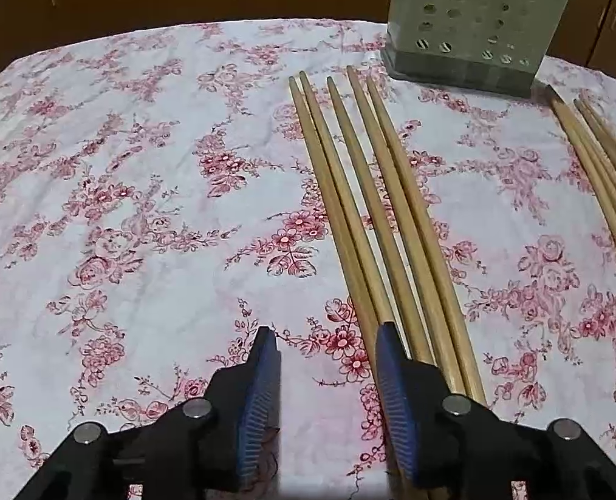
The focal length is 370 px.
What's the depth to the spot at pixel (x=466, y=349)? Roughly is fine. I'd say 13 centimetres.
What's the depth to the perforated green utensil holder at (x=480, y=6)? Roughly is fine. I'd say 20 centimetres.
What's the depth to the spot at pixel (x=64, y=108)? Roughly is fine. I'd say 24 centimetres.
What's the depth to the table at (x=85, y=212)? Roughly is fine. I'd say 17 centimetres.
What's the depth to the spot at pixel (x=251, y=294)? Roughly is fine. I'd say 15 centimetres.
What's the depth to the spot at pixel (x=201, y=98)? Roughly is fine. I'd say 24 centimetres.
